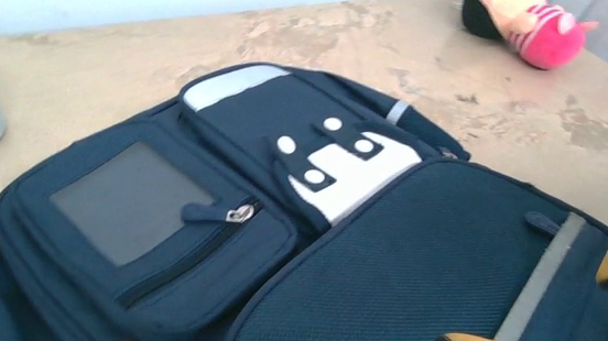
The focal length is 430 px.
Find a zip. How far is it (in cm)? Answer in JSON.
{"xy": [239, 216], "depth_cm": 26.9}
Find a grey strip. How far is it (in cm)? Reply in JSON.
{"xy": [209, 91], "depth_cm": 34.1}
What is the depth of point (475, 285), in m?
0.244
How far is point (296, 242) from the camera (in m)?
0.262
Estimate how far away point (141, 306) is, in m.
0.229
